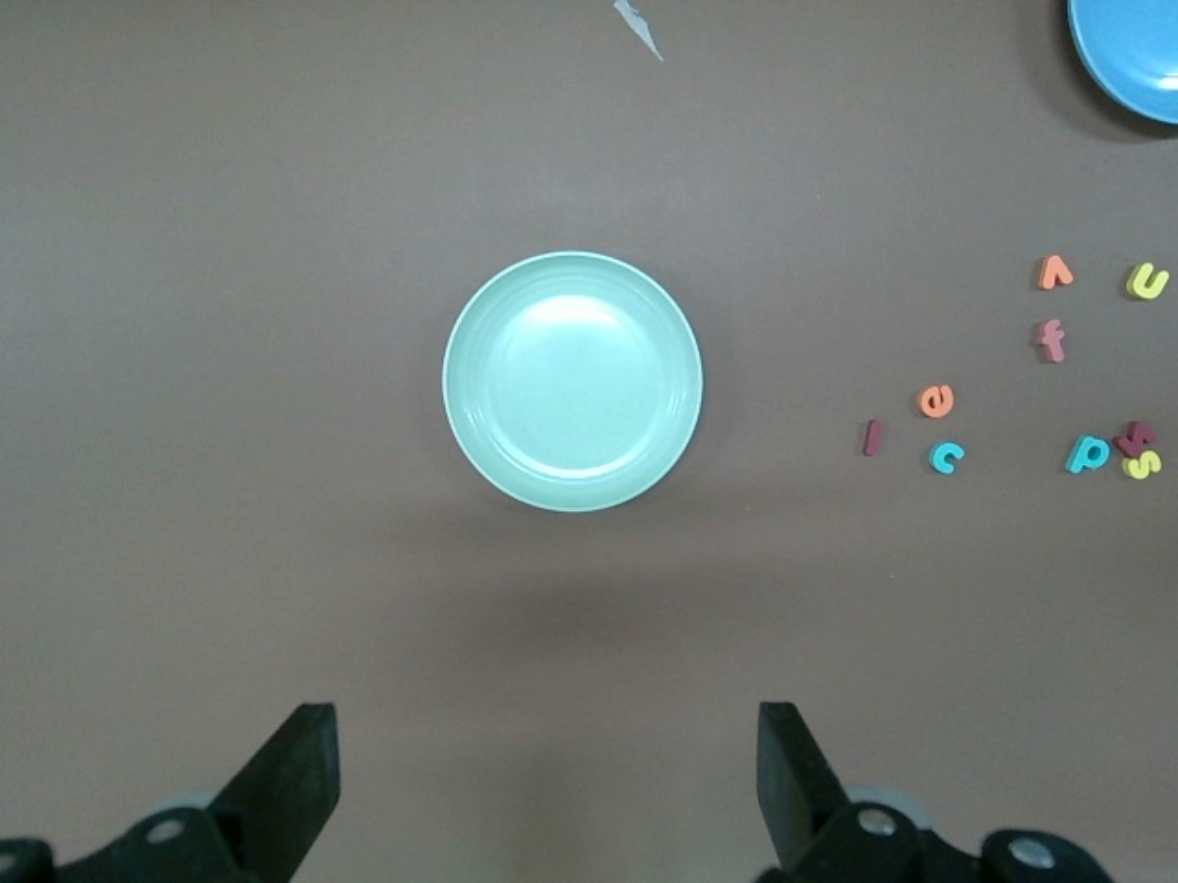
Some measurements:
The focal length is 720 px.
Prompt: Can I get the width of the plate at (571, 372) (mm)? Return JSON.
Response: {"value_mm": 195}

